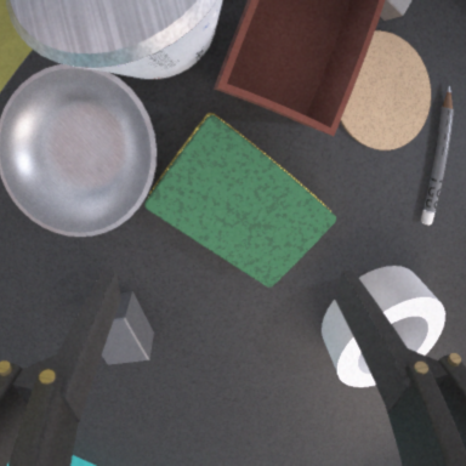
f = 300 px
the pen at <438, 159> distance along gripper axis (cm): 10
sideways and up-down gripper shift to the coaster at <388, 95> (cm; use signs: + is right and down): 12, -8
forward fingertip travel left to the coaster at <388, 95> (cm): 10
fingertips to the roll of tape at <397, 305> (cm; count right and down and forward as positive): 14, 7, 6
forward fingertip travel left to the bowl at <75, 151> (cm): 9
